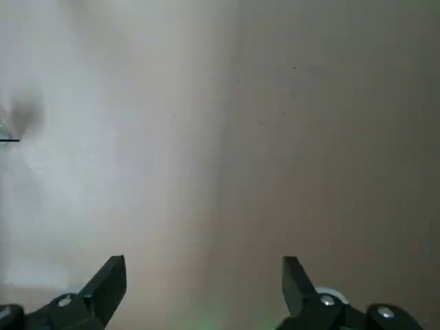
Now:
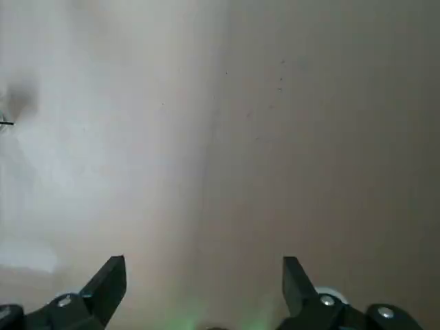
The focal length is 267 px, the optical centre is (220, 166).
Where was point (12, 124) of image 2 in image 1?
[18, 140]
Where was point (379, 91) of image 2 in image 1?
[389, 93]
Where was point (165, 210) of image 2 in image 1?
[178, 221]
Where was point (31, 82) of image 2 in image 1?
[35, 97]
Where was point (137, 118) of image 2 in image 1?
[146, 129]
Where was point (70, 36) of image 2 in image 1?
[74, 48]
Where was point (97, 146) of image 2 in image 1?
[106, 160]
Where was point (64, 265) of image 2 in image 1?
[77, 281]
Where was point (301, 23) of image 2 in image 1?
[310, 28]
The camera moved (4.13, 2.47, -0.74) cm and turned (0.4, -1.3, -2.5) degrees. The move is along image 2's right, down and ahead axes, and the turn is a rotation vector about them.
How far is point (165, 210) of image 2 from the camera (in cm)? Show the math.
Match in image 1: (178, 221)
Lens distortion: small
Corrected for the turn = (178, 221) rotated by (-0.4, 1.3, 2.5) degrees = (182, 221)
Shift in x = 182 - 165 = 17 px
Pixels from centre = 182 - 220 = -38 px
Depth = (focal length · move right - pixels from centre · move ahead) / shift = (267 · 4.13 - (-38) · (-0.74)) / 17 = (1102.71 - 28.12) / 17 = 1074.59 / 17 = 63.2 cm
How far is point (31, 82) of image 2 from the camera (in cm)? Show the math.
Match in image 1: (35, 97)
Lens distortion: small
Corrected for the turn = (35, 97) rotated by (-0.4, 1.3, 2.5) degrees = (47, 92)
Shift in x = 47 - 31 = 16 px
Pixels from centre = 47 - 220 = -173 px
Depth = (focal length · move right - pixels from centre · move ahead) / shift = (267 · 4.13 - (-173) · (-0.74)) / 16 = (1102.71 - 128.02) / 16 = 974.69 / 16 = 60.9 cm
